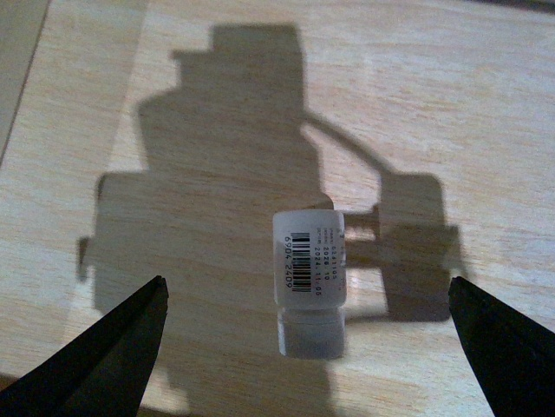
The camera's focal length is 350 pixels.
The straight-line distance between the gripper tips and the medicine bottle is 2.9 cm.
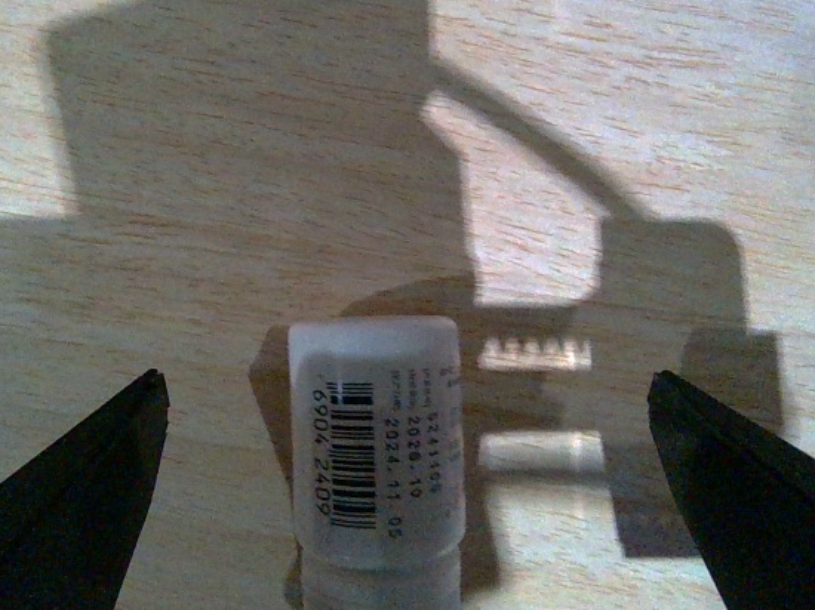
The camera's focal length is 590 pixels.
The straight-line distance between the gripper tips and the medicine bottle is 1.4 cm.
